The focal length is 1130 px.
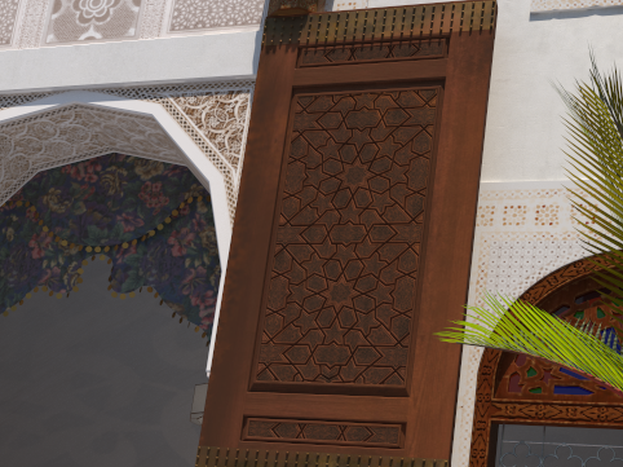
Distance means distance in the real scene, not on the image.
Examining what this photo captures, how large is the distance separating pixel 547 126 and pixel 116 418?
10.3 feet

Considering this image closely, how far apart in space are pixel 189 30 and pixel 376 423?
1.26 m

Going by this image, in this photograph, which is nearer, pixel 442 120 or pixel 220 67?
pixel 442 120

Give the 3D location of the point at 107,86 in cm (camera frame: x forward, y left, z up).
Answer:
(315, 55, 39)

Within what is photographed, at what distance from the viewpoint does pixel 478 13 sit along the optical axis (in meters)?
2.86

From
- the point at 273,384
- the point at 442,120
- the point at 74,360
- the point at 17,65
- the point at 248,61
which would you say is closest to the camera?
the point at 273,384

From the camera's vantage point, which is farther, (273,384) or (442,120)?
(442,120)

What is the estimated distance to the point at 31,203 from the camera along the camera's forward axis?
3.43 metres

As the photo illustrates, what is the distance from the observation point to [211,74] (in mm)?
3063

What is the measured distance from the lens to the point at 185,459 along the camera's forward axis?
16.8 ft

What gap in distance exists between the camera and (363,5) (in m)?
3.04

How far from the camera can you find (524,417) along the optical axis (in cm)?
246

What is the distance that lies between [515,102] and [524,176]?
0.20 m

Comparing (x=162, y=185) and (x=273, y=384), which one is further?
(x=162, y=185)

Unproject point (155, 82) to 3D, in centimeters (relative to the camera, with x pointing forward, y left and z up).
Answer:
(310, 41, 39)

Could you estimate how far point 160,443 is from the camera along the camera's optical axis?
5.19 m

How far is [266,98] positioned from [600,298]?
95 centimetres

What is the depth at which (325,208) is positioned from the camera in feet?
8.99

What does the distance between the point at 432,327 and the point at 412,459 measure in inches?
12.0

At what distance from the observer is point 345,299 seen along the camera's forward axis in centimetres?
262

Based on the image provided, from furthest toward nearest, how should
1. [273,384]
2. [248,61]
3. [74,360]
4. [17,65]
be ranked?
1. [74,360]
2. [17,65]
3. [248,61]
4. [273,384]

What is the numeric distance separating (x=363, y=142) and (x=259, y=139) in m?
0.26

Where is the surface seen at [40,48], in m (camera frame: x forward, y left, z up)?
(3.26, 0.75, 0.50)
